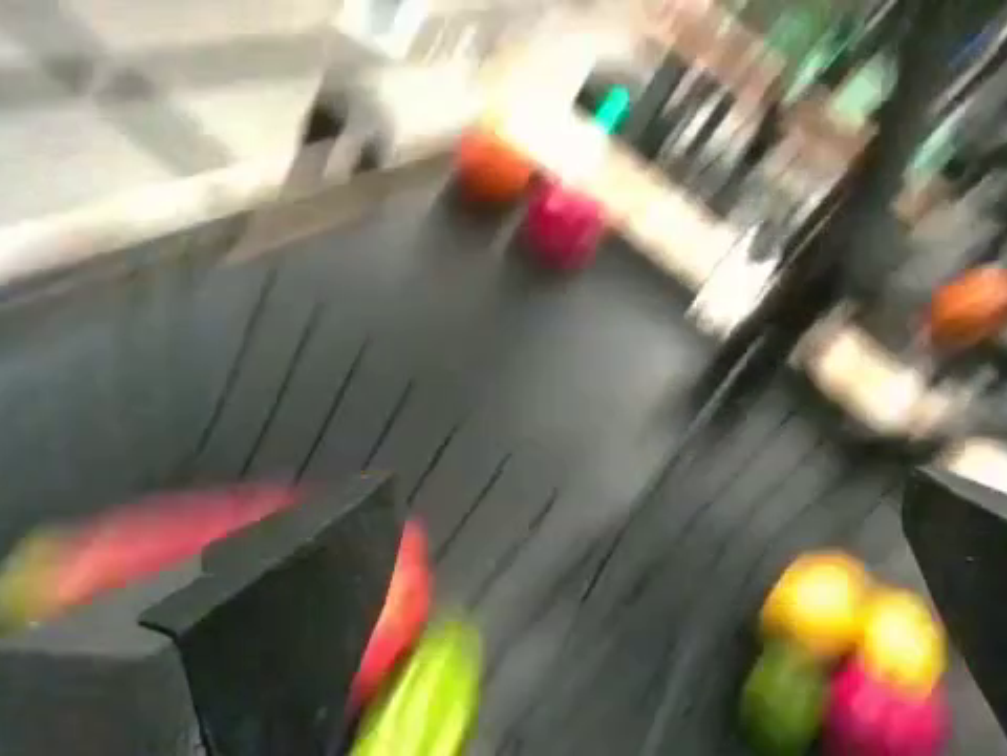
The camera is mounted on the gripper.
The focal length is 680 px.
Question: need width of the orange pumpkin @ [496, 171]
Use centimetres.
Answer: 7.2cm

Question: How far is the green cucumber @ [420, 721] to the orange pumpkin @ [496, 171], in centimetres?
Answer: 51.0cm

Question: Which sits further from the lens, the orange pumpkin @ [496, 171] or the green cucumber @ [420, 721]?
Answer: The orange pumpkin

